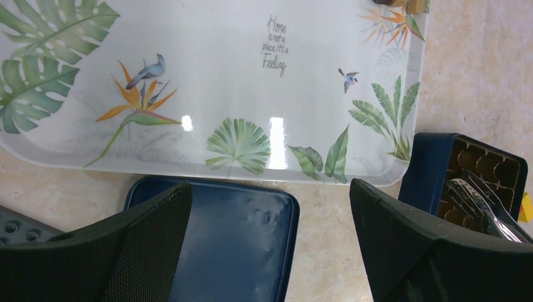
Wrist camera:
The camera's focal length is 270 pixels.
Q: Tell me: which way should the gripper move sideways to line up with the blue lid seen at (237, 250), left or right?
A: left
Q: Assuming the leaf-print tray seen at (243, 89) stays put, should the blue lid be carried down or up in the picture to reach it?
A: up
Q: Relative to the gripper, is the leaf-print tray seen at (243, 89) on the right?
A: no
